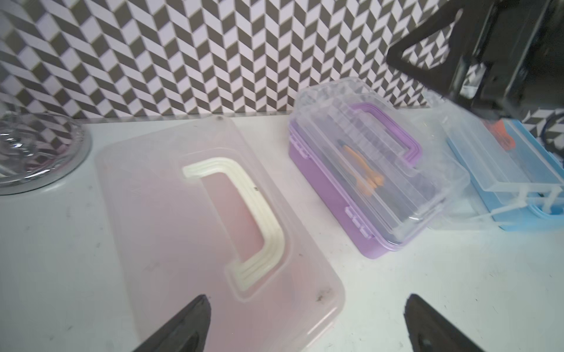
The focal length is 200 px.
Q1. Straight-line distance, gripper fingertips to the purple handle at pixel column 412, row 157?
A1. 28.5 cm

